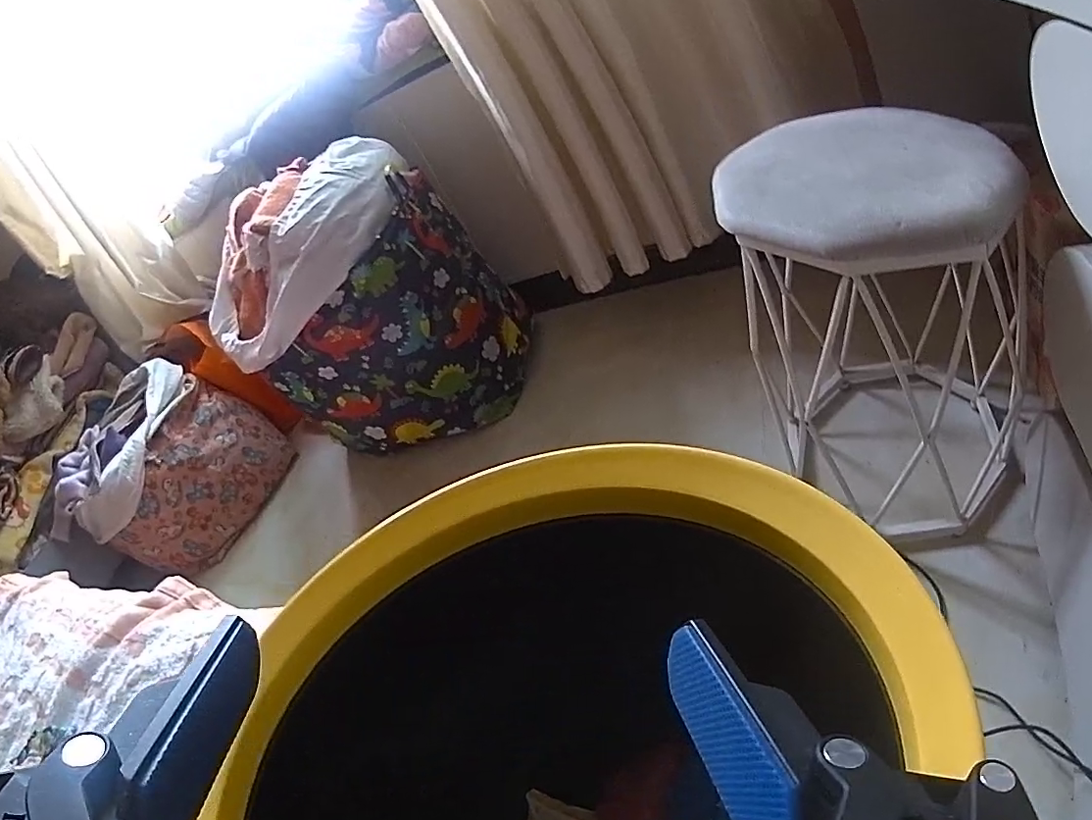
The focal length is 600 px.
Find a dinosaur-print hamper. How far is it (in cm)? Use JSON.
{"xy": [417, 350], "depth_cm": 107.9}
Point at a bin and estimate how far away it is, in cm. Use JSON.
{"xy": [476, 656], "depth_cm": 26.9}
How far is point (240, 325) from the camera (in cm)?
107.4
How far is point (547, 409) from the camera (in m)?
1.161
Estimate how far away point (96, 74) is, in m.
1.341
